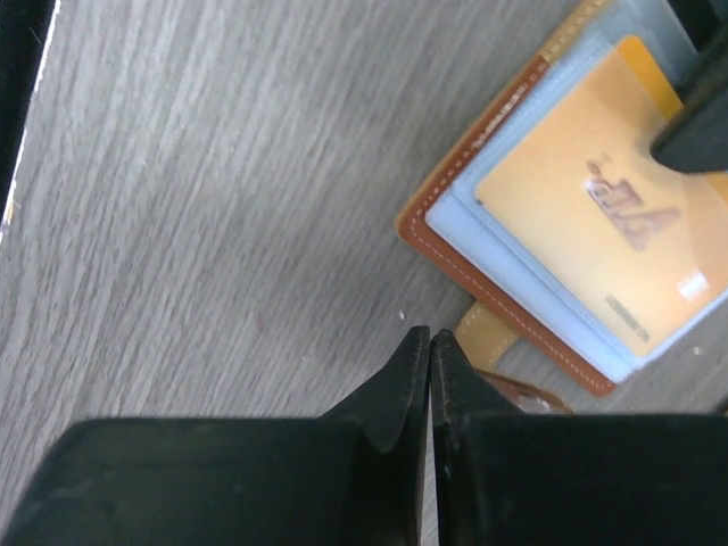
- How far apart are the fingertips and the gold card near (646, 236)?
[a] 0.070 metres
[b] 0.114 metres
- [a]
